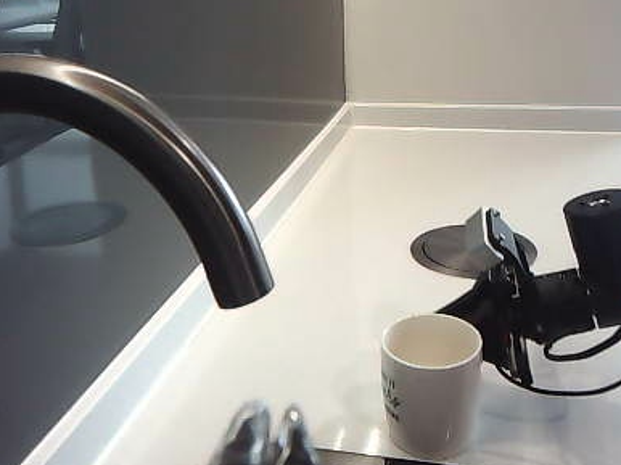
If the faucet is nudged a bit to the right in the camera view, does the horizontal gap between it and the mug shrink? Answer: Yes.
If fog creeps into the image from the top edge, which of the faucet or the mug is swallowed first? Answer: The faucet.
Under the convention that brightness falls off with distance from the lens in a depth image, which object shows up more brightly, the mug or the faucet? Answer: The faucet.
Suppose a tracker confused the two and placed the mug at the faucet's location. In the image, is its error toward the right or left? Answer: Left.
